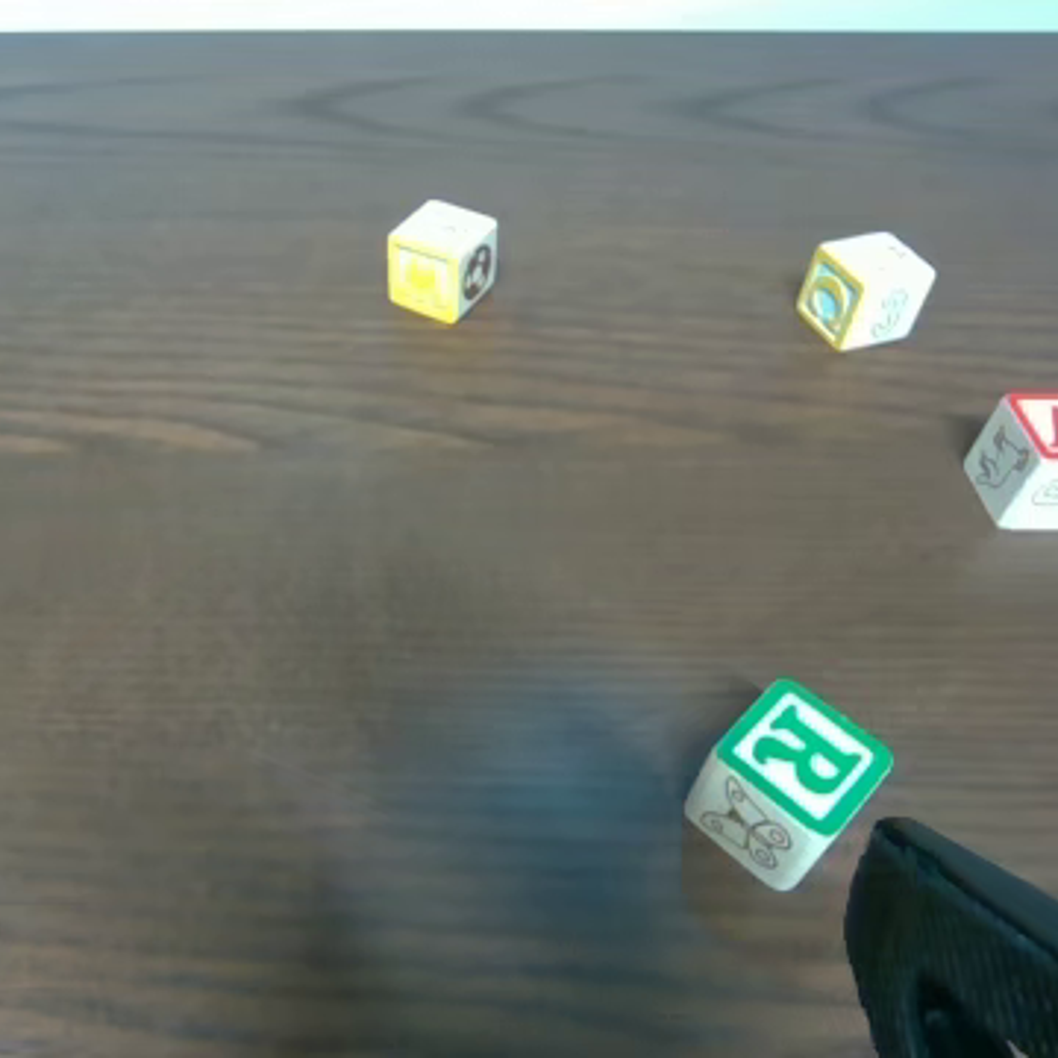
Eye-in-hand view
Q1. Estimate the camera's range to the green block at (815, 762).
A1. 21 centimetres

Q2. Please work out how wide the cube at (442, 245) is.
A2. 4 centimetres

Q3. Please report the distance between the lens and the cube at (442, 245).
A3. 34 centimetres

